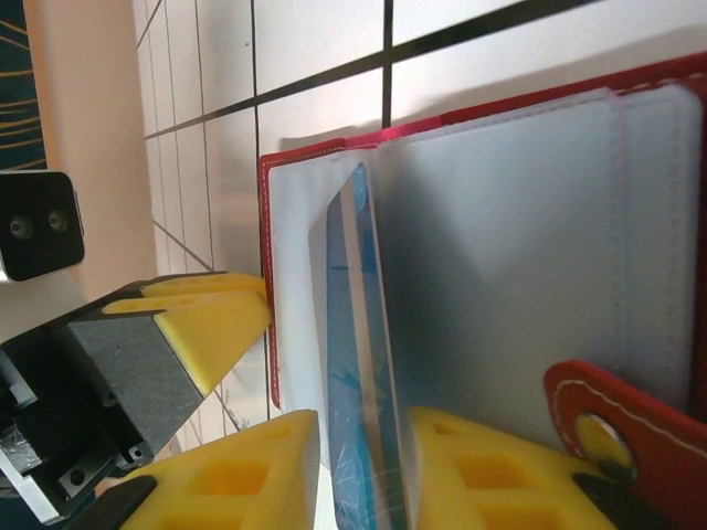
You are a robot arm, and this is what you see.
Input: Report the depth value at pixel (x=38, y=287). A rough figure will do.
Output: approximately 7 inches
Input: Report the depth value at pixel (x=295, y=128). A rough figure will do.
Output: approximately 6 inches
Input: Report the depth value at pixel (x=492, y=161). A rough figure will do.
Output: approximately 3 inches
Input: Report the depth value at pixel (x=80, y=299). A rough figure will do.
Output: approximately 8 inches
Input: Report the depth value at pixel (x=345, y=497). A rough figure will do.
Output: approximately 4 inches
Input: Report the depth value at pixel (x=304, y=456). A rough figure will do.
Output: approximately 3 inches
